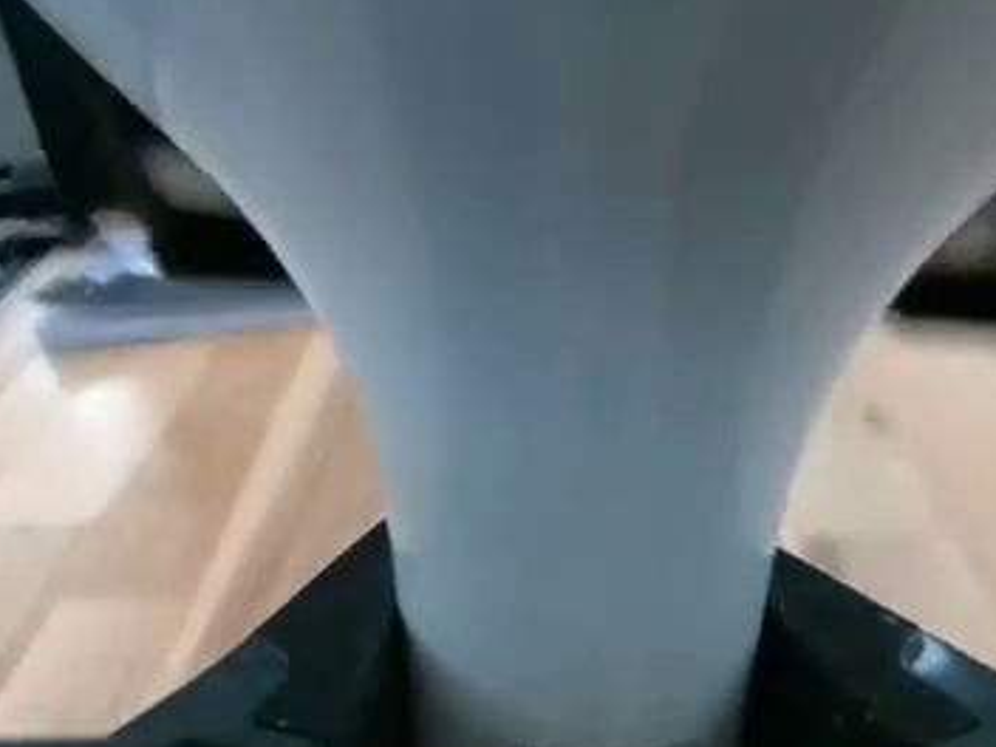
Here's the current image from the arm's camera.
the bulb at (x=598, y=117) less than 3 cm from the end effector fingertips no
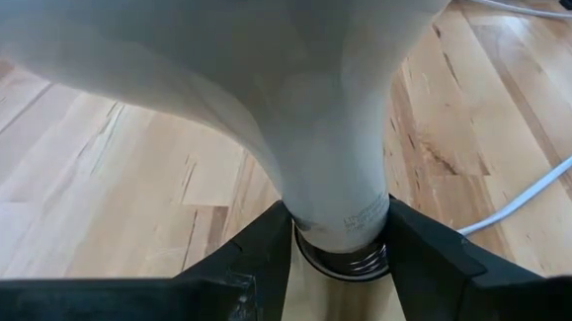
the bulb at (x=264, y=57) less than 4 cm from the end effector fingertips no
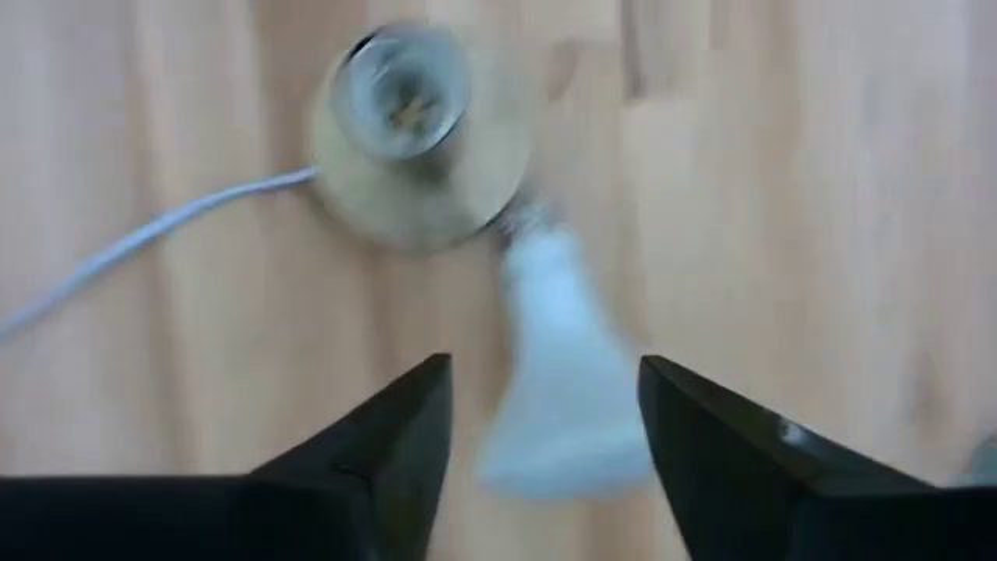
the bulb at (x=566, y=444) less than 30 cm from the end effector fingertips yes
